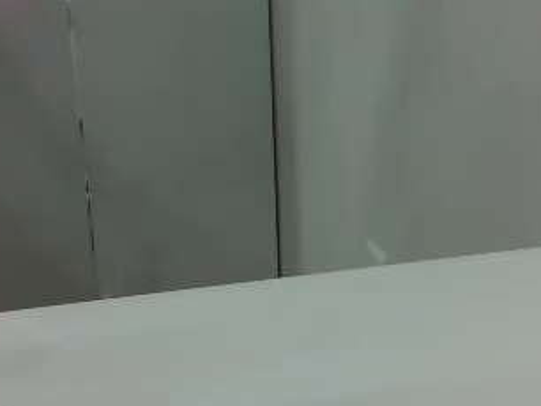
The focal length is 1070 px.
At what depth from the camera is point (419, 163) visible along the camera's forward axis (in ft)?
4.564

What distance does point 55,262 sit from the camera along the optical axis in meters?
2.067

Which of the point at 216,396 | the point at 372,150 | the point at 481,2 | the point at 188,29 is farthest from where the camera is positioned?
the point at 188,29

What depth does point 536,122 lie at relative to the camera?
3.583 feet

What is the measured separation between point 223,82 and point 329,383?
4.694 ft

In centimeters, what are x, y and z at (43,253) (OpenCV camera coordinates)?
(-43.3, 9.6, 205.7)

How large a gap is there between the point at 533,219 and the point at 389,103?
398 mm

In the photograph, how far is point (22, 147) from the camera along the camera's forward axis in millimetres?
1982

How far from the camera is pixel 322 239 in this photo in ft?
6.035

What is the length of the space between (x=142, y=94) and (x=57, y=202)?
26.1 centimetres

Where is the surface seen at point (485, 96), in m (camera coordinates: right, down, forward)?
(0.240, -0.120, 1.195)

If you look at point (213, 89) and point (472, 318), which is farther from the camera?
point (213, 89)

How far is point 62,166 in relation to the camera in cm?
200.9

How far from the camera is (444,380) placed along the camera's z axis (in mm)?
626

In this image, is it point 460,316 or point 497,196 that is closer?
point 460,316

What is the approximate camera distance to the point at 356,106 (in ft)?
5.237

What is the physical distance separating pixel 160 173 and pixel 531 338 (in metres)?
1.424

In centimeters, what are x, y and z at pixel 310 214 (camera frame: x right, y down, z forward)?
(7.1, 2.0, 189.6)

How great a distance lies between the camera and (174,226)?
208.7 cm

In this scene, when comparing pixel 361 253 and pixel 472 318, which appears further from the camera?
pixel 361 253

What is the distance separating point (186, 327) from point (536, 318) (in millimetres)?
233

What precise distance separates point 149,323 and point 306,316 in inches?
4.11

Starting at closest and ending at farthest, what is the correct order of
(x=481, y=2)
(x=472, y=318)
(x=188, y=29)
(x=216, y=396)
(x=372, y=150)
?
(x=216, y=396) < (x=472, y=318) < (x=481, y=2) < (x=372, y=150) < (x=188, y=29)
